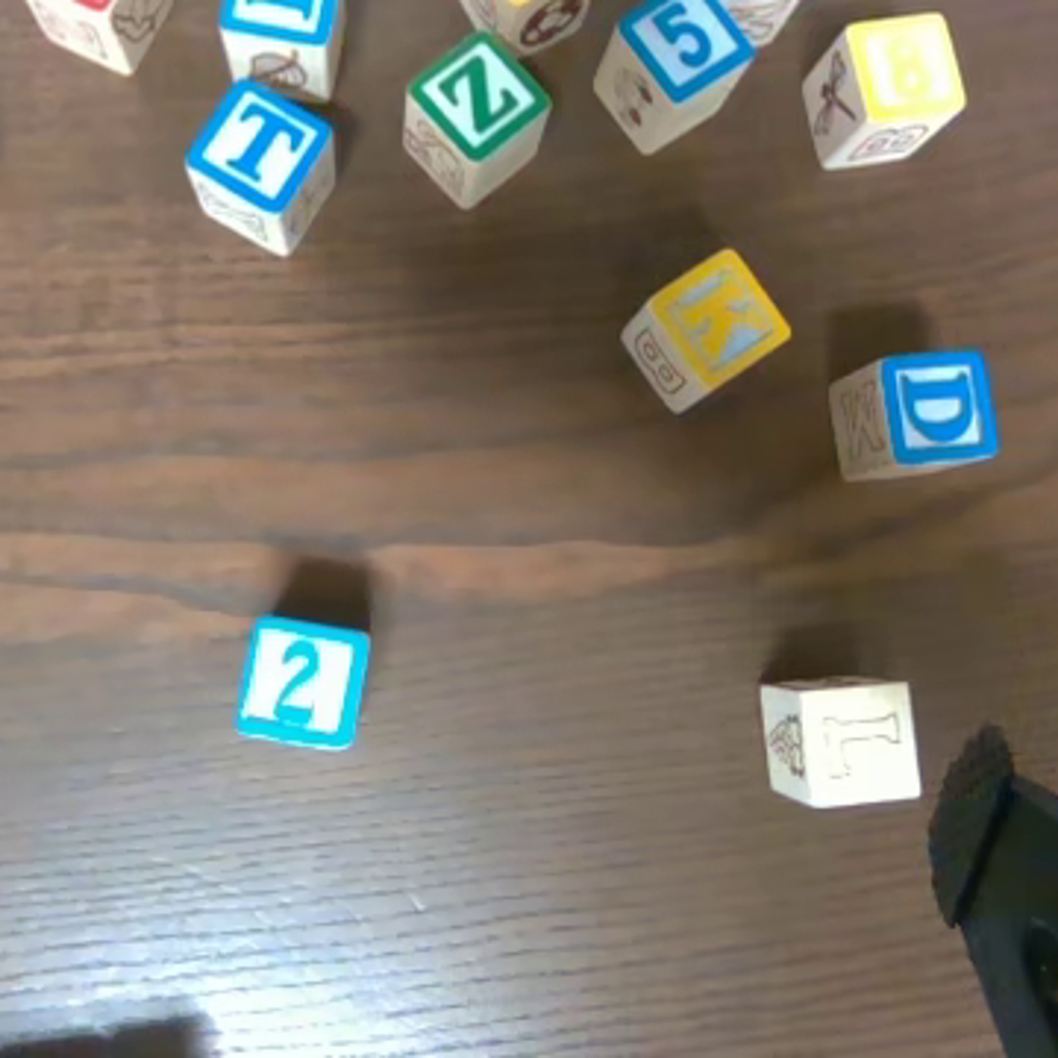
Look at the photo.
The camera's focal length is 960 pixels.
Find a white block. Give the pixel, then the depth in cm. <841, 745>, 25.0cm
